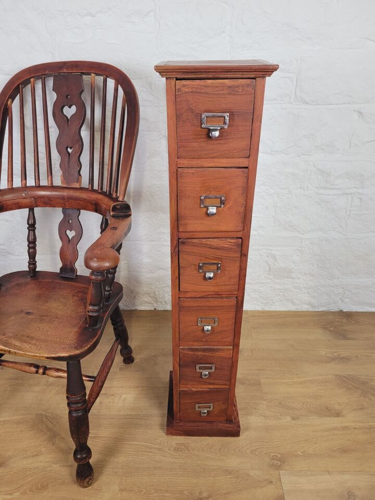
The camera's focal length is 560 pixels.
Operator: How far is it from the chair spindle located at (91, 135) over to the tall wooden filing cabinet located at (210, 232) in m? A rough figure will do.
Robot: 0.5 m
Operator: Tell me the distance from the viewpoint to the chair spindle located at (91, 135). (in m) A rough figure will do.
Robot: 1.6 m
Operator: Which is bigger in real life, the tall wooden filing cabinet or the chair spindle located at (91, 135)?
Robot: the tall wooden filing cabinet
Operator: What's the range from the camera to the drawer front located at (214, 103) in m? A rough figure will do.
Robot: 1.2 m
